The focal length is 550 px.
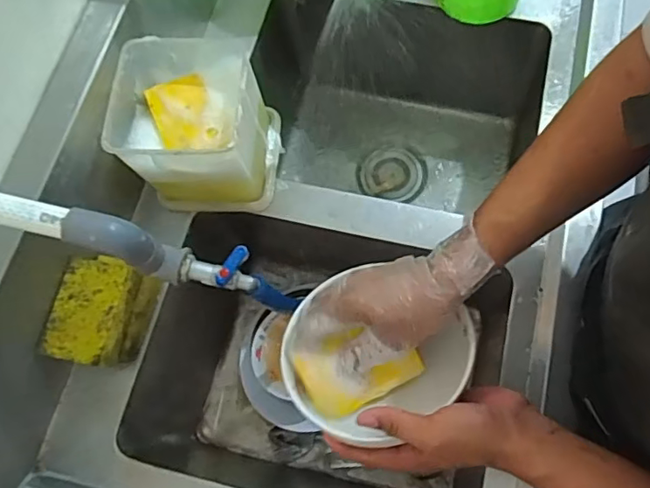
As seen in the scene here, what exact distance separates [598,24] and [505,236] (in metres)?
0.471

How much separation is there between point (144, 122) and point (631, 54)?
19.98 inches

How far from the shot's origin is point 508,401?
1.454ft

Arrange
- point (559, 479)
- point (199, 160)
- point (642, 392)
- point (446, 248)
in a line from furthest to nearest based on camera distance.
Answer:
1. point (199, 160)
2. point (446, 248)
3. point (559, 479)
4. point (642, 392)

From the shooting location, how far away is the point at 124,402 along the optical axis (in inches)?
26.53

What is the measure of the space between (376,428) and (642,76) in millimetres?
333

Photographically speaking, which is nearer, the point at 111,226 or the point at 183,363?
the point at 111,226

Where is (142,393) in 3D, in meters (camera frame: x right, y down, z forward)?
(-0.253, 0.209, 0.823)

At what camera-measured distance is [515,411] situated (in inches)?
16.95

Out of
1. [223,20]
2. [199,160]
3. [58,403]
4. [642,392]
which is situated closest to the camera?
[642,392]

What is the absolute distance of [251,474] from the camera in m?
0.815

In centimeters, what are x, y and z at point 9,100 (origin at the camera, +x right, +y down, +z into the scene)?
(-30.1, -14.0, 56.4)

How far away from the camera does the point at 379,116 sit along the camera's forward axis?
1028mm

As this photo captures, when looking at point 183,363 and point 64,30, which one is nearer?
point 64,30

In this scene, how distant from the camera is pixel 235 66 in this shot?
0.639 m

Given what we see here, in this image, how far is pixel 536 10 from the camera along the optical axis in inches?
30.04

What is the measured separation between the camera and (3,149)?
22.16 inches

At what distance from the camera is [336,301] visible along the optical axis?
47.1 centimetres

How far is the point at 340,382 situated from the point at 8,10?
482mm

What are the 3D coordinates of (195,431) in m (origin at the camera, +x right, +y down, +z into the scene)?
(-0.192, 0.283, 0.879)

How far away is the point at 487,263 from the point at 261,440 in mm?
568

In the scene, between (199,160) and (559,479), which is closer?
(559,479)

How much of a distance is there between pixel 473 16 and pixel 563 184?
0.414 metres
